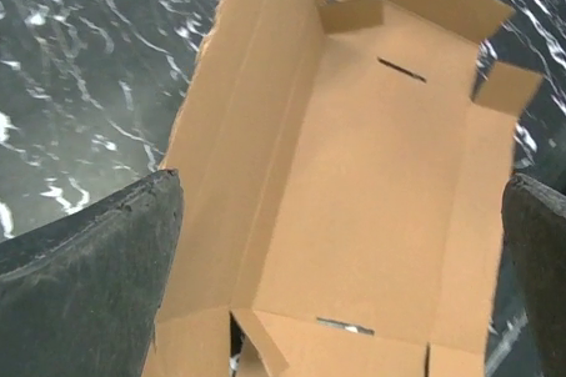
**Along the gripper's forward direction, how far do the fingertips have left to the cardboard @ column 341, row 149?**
About 225 mm

